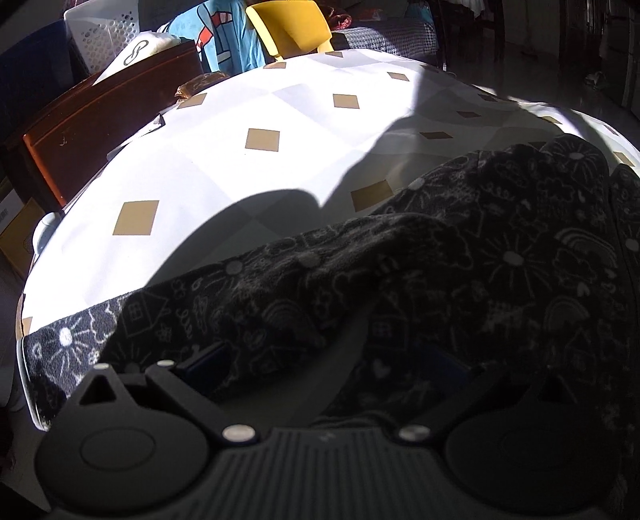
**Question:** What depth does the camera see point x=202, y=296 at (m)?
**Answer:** Its depth is about 0.212 metres.

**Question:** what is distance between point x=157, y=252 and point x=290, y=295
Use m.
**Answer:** The distance is about 0.151 metres.

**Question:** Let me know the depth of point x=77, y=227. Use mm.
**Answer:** Around 237 millimetres.

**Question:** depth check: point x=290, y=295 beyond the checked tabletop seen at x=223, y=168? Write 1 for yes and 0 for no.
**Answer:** 0

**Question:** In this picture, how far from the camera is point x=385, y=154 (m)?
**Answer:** Looks like 0.351 metres.

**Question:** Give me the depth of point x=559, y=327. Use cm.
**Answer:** It's roughly 13.4 centimetres from the lens.

